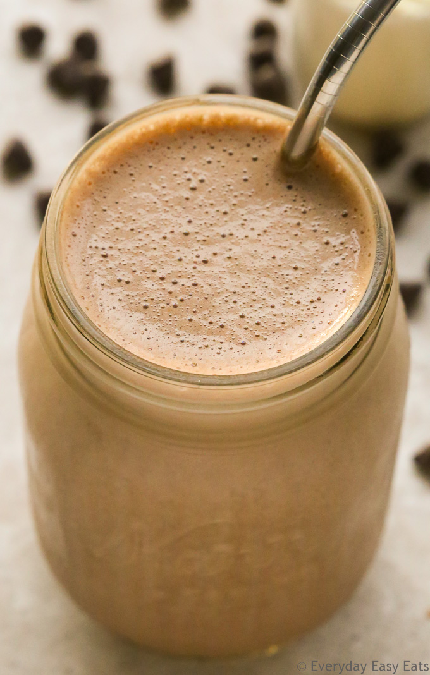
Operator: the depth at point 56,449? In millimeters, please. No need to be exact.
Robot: 280
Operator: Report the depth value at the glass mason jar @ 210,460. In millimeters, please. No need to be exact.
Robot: 262
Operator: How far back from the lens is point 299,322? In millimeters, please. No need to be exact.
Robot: 263
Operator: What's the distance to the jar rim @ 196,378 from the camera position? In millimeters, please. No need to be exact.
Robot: 247
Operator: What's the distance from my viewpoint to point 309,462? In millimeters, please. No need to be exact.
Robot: 269
